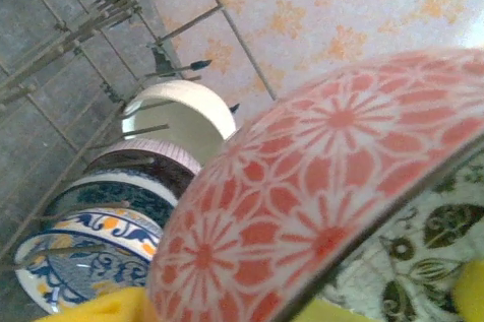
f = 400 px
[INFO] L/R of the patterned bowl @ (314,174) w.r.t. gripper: right
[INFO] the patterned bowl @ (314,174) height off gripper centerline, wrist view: up by 4 centimeters
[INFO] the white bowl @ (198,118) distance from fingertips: 28 centimeters
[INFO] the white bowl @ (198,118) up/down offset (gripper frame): down by 6 centimeters
